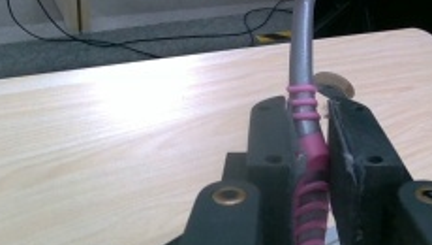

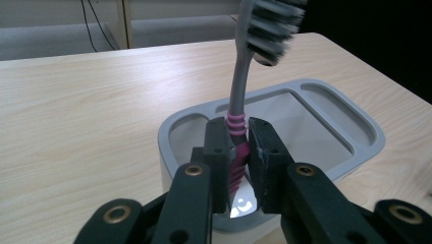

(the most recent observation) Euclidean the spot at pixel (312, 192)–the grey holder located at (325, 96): 0.14 metres
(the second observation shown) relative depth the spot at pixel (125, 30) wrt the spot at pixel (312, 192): 1.31 metres
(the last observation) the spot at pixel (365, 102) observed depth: 0.39 metres
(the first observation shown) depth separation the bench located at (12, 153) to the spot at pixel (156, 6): 1.48 metres
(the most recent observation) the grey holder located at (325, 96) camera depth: 0.18 metres
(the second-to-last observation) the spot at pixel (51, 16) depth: 1.50 metres
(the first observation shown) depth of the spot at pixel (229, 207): 0.07 metres
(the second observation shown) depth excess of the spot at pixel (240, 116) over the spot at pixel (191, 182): 0.03 metres
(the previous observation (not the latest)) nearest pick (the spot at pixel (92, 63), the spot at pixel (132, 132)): The spot at pixel (132, 132)
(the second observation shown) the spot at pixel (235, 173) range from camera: 0.10 metres
